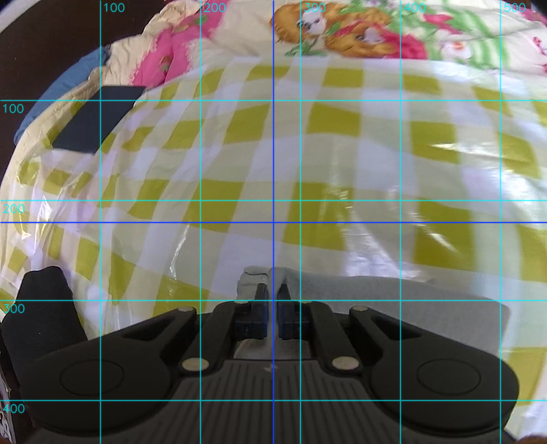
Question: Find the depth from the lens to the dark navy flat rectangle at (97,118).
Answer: approx. 17.8 inches

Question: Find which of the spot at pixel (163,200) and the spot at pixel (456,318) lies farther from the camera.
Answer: the spot at pixel (163,200)

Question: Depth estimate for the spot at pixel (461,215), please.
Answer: approx. 6.6 inches

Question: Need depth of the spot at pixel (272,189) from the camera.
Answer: approx. 9.4 inches

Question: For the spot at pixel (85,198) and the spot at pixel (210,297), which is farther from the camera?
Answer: the spot at pixel (85,198)

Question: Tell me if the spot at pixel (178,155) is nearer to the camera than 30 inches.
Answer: yes

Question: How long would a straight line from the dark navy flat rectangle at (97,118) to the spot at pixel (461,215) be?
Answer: approx. 26.5 inches

